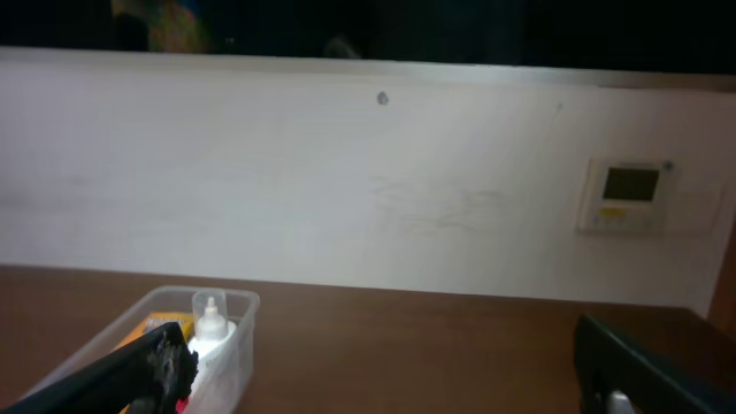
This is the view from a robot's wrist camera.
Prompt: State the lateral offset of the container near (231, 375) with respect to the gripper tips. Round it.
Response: Left: 14 centimetres.

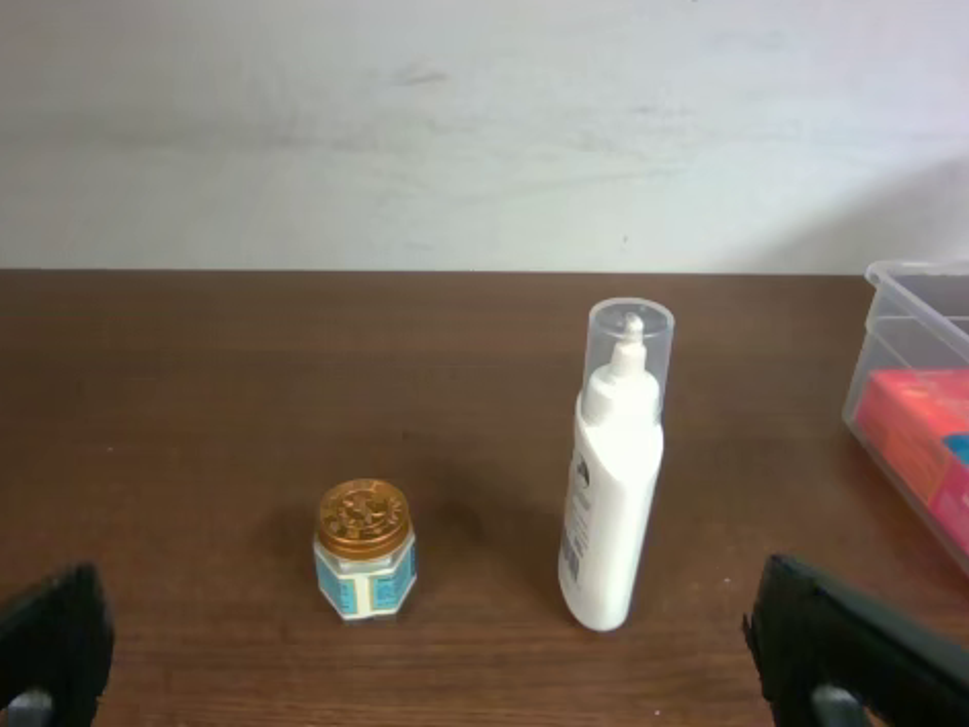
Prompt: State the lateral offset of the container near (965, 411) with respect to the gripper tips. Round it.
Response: Right: 26 centimetres.

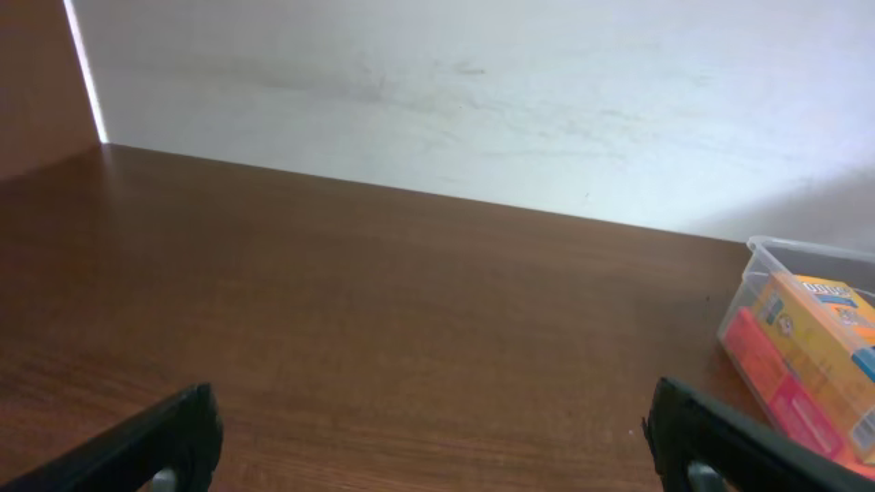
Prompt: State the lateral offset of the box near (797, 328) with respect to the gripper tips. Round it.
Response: Right: 26 centimetres.

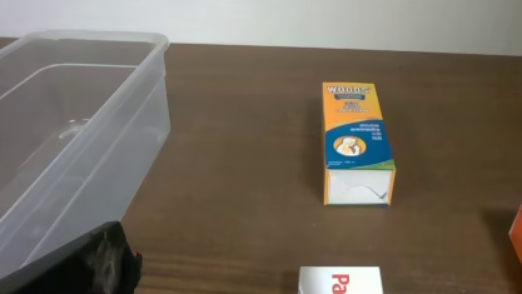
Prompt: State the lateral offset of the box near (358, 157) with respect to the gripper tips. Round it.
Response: Right: 3 centimetres.

